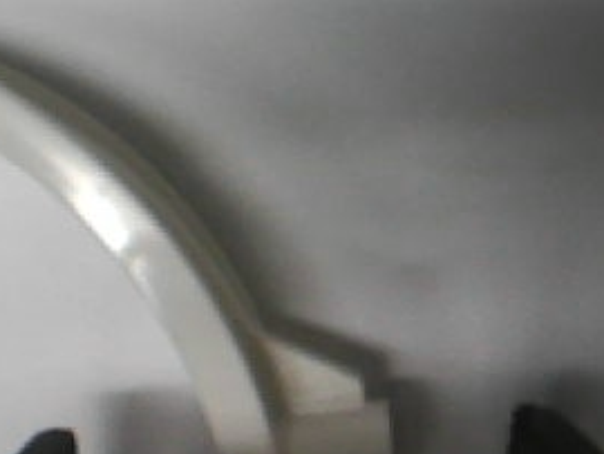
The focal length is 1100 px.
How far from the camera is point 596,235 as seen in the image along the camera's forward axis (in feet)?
0.412

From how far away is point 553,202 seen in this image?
0.412 ft

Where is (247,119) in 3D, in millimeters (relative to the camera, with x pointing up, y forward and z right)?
(12, 127, -6)

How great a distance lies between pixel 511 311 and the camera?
12.7 centimetres

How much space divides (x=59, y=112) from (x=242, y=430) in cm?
3.8

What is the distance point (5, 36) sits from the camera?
0.418 ft

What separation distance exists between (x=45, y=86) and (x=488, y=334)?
0.193 feet

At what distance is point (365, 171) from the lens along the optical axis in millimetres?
127

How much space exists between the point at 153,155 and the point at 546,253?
0.153 feet

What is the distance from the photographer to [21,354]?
0.132 m

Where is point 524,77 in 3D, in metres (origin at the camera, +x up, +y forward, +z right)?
(0.017, 0.124, 0.025)

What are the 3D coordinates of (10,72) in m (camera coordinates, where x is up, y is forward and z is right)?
(0.017, 0.121, -0.032)

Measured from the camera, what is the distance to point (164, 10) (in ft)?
0.413

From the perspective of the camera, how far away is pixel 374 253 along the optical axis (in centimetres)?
12.7

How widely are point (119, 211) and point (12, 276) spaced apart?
2.7cm

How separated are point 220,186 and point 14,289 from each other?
2.8 cm

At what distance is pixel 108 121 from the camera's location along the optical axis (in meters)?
0.128

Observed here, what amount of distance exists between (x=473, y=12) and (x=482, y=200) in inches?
0.84
